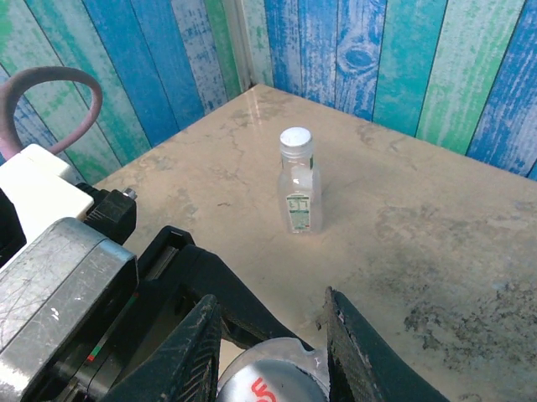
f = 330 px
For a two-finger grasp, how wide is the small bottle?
54 mm
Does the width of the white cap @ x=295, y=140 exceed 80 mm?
no
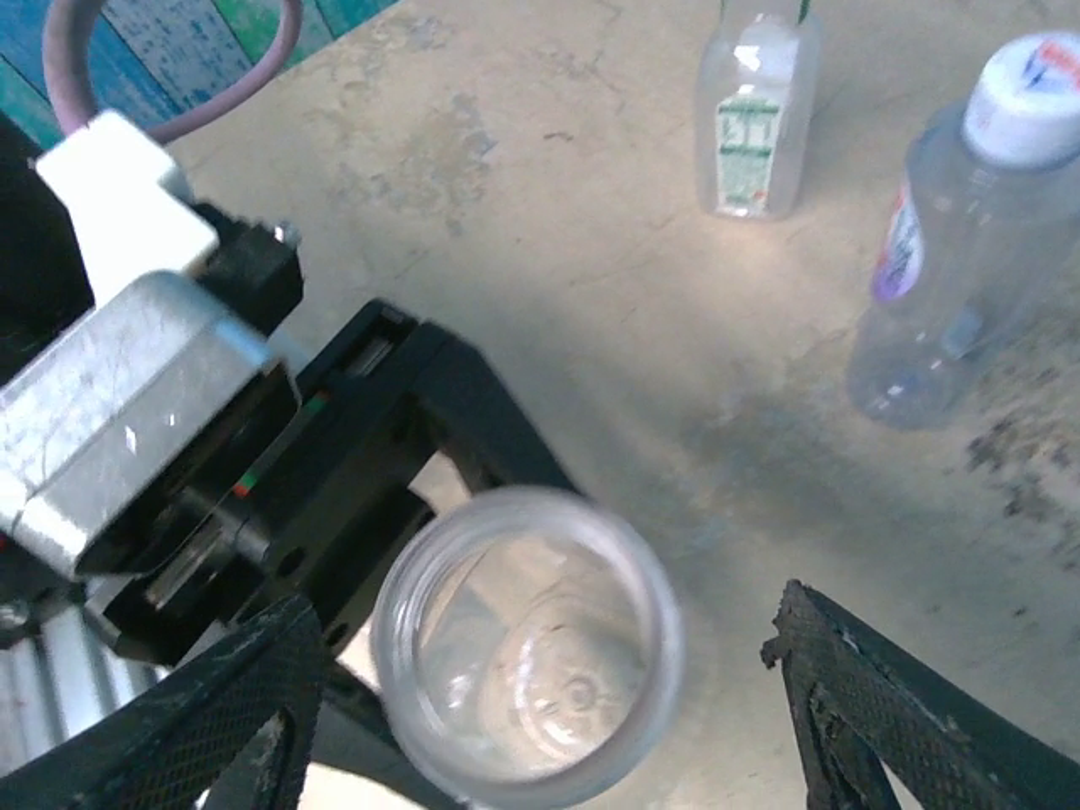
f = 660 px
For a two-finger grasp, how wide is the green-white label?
29 mm
